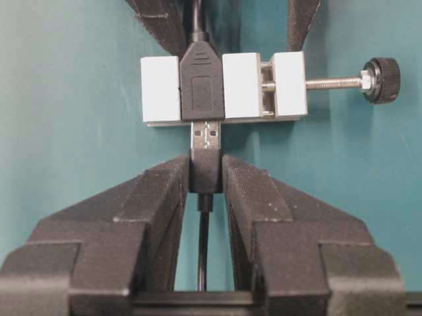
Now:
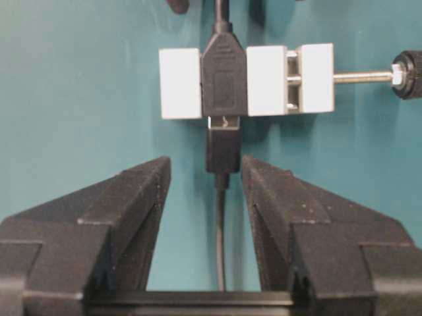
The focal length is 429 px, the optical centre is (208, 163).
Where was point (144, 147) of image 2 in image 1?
hidden
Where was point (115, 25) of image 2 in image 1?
[102, 123]
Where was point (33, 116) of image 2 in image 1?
[21, 205]
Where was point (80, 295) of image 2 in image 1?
on the gripper
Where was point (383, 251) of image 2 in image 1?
on the gripper
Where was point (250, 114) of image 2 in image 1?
moved
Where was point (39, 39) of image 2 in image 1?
[32, 135]
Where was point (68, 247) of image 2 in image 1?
on the gripper
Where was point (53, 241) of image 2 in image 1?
on the gripper
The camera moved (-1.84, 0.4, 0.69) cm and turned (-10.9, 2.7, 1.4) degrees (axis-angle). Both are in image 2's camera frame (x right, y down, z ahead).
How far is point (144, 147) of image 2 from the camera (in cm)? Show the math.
Match in image 1: hidden, so can't triangulate
Depth ≈ 17.7 cm
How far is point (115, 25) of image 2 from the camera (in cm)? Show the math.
Match in image 1: (102, 123)
Lens distortion: small
With the camera's turn undone = (102, 123) rotated by (10.9, -2.7, -1.4) degrees = (74, 40)
Parallax in x = 74 - 115 = -41 px
Pixels from centre = 74 - 208 = -134 px
Depth = (focal length * move right - pixels from centre * move ahead) / parallax = (429 * (-1.84) - (-134) * 0.69) / (-41) = (-789.36 - (-92.46)) / (-41) = -696.9 / (-41) = 17.0 cm
